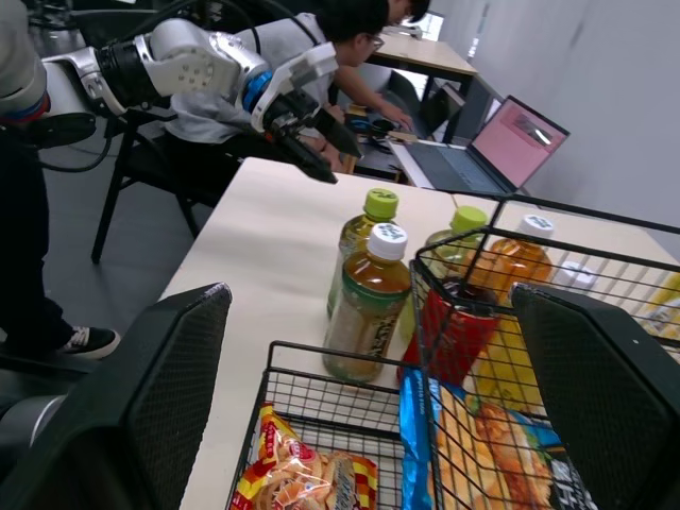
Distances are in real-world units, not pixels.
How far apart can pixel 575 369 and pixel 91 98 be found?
458mm

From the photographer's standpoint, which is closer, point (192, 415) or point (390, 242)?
point (192, 415)

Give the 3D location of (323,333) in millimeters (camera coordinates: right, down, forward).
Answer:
(-21, 77, 422)

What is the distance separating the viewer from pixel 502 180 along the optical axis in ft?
3.901

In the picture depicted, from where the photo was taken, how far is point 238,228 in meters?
0.547

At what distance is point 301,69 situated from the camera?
391 mm

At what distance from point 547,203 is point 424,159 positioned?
104.2cm

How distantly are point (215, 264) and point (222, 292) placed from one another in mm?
402

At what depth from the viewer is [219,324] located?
0.095 meters

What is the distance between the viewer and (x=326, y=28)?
42.39 inches

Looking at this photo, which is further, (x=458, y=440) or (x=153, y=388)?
(x=458, y=440)

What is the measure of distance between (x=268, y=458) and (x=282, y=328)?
0.172 m

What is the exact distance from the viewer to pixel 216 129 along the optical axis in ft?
3.628

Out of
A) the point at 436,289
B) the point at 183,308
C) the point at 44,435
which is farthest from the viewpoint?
the point at 436,289

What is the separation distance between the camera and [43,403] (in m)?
0.382

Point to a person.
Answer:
[356,17]

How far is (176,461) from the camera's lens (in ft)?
0.228

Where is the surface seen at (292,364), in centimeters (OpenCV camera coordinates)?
(-4.8, 9.9, 38.4)
